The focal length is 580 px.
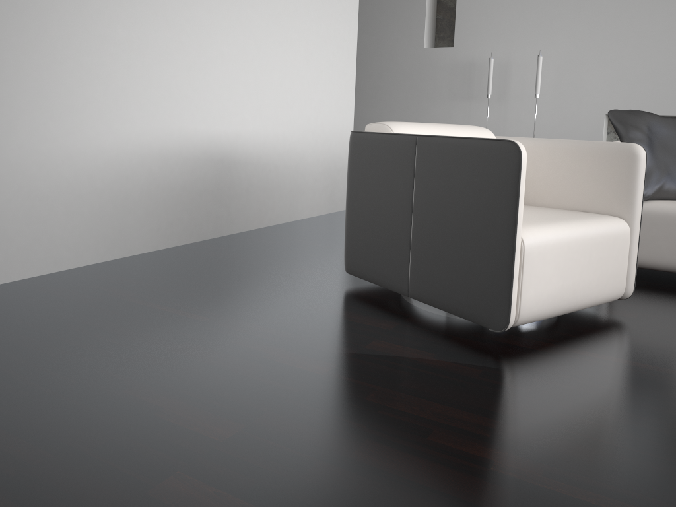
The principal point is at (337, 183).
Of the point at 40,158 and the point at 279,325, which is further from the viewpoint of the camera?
the point at 40,158

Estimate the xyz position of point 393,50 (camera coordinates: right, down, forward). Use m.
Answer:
(0.58, -1.37, 6.00)

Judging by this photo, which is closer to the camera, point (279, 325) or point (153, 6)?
point (279, 325)

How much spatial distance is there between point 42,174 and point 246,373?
4.61ft

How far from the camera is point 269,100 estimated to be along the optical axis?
3.71 meters

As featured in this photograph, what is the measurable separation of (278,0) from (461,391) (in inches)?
113

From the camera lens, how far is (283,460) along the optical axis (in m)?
1.18

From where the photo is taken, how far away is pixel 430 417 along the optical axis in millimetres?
1382

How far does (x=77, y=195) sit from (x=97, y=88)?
0.49 meters

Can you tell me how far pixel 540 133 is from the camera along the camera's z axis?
5.32 meters

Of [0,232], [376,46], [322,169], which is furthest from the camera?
[376,46]

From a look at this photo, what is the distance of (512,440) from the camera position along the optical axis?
4.25 feet

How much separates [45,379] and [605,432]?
1384 mm

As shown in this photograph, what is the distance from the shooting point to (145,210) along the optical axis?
2910 mm

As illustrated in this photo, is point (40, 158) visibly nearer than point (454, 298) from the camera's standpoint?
No

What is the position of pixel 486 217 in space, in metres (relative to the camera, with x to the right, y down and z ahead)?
(0.47, 0.11, 1.86)

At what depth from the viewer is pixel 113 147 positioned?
271cm

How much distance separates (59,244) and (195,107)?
1.03 m

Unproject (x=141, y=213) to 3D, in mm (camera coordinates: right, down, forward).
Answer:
(-977, 148, 2891)

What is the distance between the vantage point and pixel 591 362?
1755 mm

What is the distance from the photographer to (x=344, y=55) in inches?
176

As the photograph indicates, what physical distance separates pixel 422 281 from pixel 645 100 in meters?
3.73

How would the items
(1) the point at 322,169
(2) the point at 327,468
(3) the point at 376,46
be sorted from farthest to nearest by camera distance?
(3) the point at 376,46 > (1) the point at 322,169 > (2) the point at 327,468
